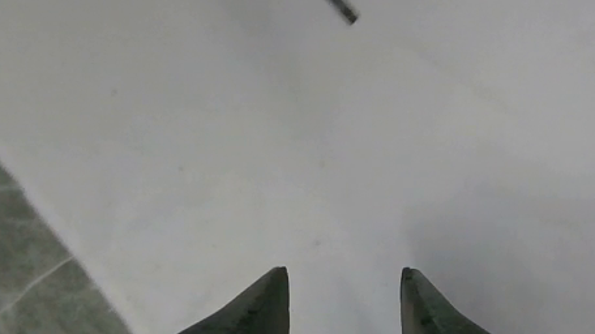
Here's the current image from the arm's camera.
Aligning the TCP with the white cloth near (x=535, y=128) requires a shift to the right.
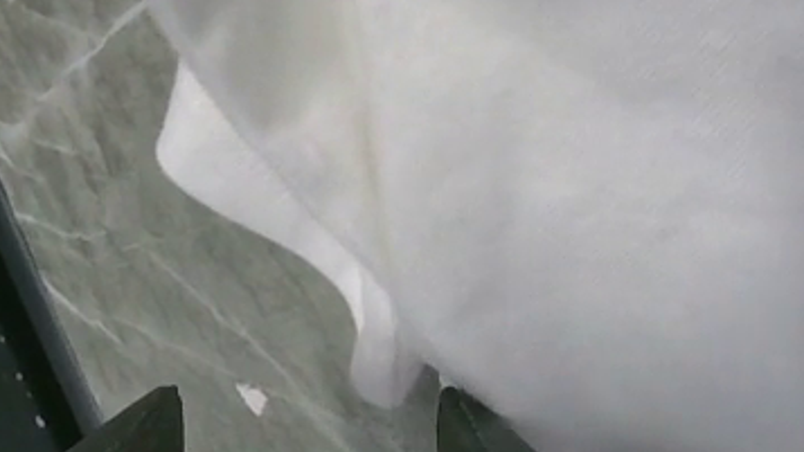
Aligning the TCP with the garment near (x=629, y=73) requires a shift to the right.
